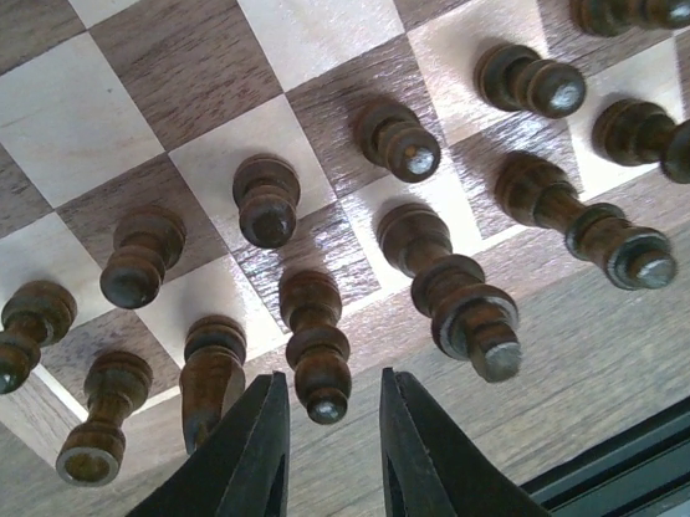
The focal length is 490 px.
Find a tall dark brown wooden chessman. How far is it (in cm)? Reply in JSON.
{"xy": [473, 315], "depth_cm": 8.4}
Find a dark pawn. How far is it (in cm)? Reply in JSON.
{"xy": [39, 312], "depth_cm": 11.4}
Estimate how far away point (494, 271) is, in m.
0.139
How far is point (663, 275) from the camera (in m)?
0.086
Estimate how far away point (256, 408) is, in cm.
7.5
